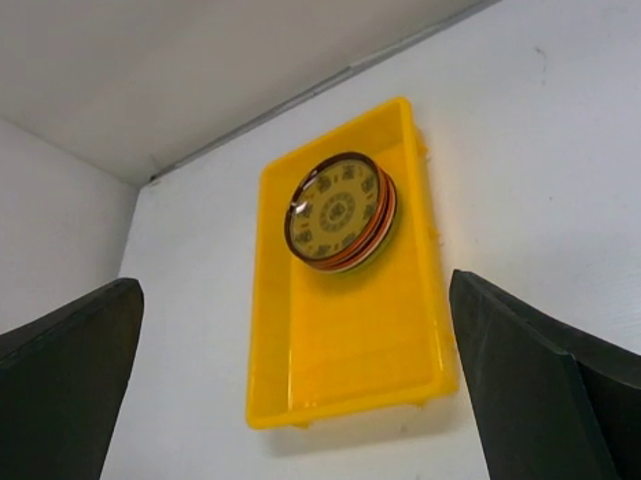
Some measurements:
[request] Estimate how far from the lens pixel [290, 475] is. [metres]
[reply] 0.615 m
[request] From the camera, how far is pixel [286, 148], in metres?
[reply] 0.881 m
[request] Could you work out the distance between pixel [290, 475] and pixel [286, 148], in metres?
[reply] 0.491 m
